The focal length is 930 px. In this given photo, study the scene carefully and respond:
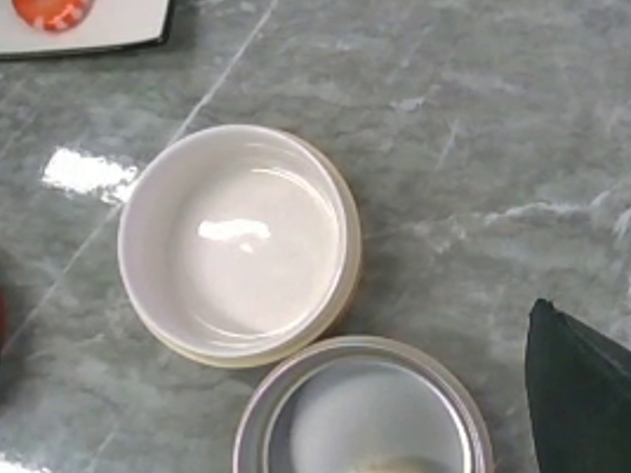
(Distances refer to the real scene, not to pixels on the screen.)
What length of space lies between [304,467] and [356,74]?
0.669 feet

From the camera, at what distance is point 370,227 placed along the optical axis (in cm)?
47.8

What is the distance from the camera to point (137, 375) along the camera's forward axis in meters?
0.483

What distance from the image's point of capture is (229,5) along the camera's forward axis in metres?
0.508

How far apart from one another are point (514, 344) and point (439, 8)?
18.0cm

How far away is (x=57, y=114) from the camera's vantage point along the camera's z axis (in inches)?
20.15

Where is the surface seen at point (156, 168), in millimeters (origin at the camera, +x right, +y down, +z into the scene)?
(-76, -33, 441)

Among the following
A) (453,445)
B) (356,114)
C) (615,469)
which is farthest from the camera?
(356,114)

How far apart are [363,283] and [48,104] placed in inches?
8.02

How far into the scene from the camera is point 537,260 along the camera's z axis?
46.4 centimetres

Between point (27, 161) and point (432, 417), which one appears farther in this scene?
point (27, 161)

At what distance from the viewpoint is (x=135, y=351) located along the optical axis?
485 millimetres

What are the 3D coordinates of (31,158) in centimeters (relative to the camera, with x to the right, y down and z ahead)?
(-15.8, -4.3, 51.0)

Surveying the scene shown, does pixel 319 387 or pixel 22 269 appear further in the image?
pixel 22 269

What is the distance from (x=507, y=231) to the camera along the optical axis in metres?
0.468

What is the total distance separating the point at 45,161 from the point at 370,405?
0.729ft

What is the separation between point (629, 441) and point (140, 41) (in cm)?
42.1

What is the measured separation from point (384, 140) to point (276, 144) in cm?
6.9

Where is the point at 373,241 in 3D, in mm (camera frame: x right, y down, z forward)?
(29, 2, 477)

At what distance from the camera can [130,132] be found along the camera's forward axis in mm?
504

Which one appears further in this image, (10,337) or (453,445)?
(10,337)

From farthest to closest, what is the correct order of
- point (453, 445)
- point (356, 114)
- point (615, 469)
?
point (356, 114) → point (453, 445) → point (615, 469)

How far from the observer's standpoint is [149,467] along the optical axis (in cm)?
47.5
